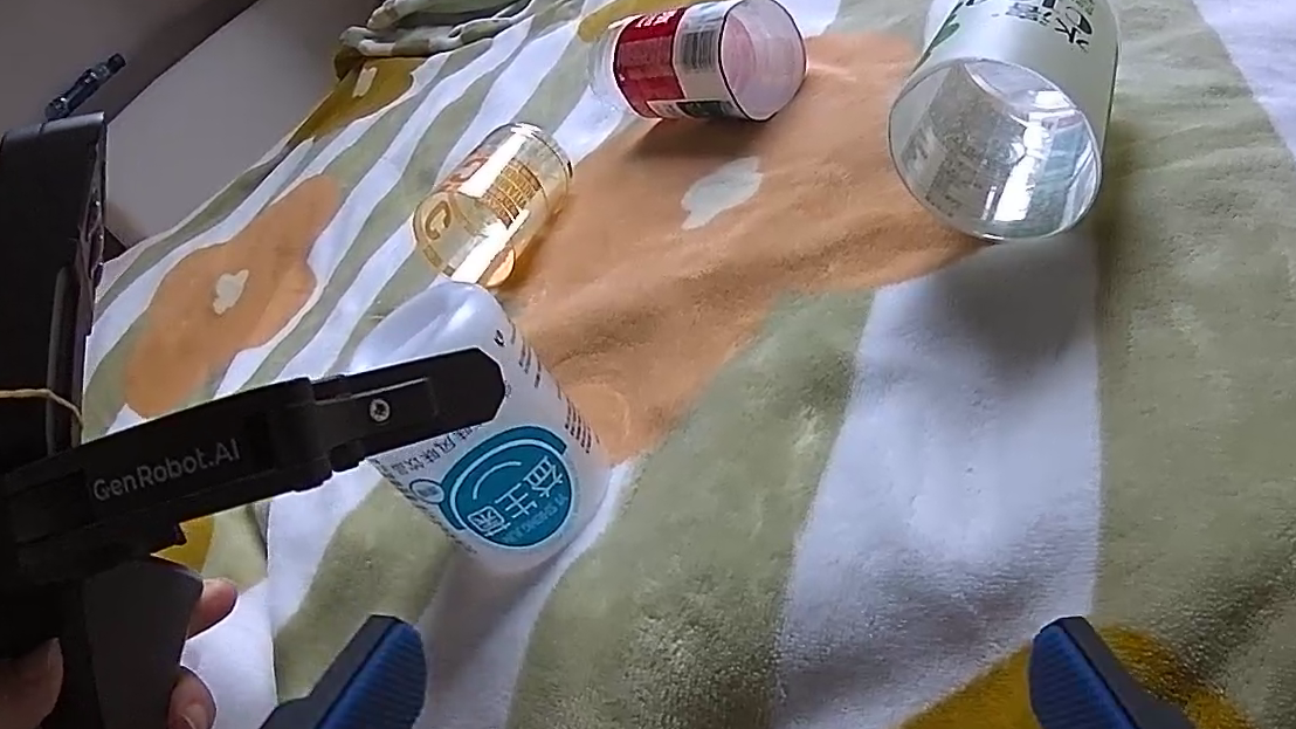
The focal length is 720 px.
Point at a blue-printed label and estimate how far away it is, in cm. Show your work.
Location: (510, 490)
Edges: (454, 526), (566, 461)
Size in the image = sqrt((566 - 454)**2 + (526 - 461)**2) = 129 px
True size ~ 3.9 cm
Distance = focal length * true size / size in the image = 720 * 3.9 / 129 = 21.8 cm
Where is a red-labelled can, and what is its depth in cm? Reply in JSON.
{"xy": [731, 57], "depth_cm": 31.6}
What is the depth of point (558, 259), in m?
0.344
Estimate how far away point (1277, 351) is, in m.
0.131
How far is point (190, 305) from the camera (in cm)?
57.0
